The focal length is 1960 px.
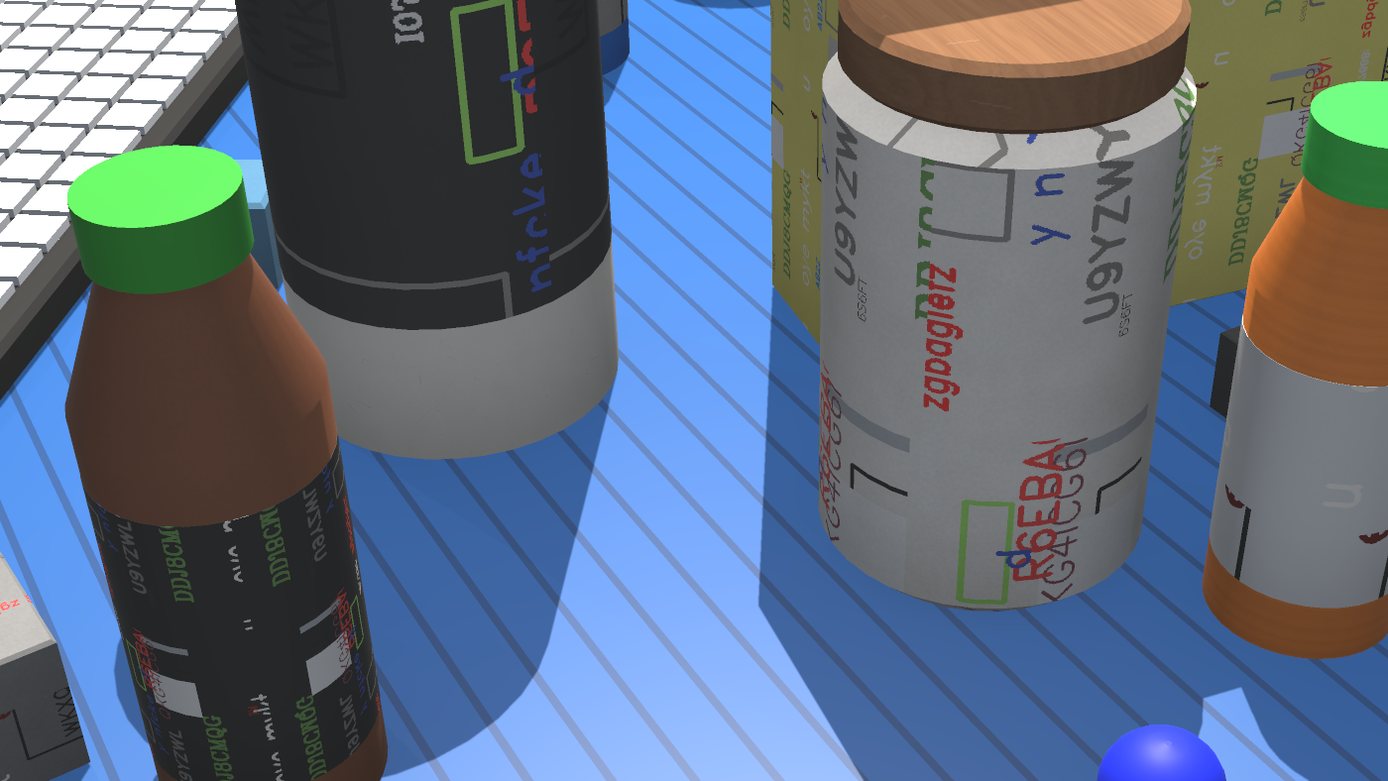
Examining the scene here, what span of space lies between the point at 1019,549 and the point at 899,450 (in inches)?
1.41

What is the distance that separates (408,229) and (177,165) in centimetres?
12.6

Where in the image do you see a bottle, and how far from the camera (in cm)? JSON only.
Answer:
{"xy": [216, 484], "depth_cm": 34.9}

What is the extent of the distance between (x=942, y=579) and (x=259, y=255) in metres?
0.240

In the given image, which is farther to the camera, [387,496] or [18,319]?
[18,319]

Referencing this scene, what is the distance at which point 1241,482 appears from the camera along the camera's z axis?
426mm

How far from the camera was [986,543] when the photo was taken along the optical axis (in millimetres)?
435

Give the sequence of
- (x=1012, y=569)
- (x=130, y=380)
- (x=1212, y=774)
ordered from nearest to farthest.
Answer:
(x=130, y=380)
(x=1212, y=774)
(x=1012, y=569)

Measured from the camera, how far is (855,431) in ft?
1.438

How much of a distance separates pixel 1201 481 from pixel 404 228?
20.8 centimetres

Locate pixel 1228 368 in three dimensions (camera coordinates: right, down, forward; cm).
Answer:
(13.8, -0.6, 50.6)

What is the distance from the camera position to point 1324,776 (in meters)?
0.408

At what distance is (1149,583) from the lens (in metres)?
0.460

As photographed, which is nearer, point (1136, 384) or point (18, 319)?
point (1136, 384)

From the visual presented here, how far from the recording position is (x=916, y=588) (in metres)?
0.448

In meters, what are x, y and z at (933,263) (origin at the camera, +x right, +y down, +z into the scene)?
(0.049, -0.026, 0.399)

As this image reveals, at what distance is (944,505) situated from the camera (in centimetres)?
43.1

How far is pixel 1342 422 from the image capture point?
40.1 cm
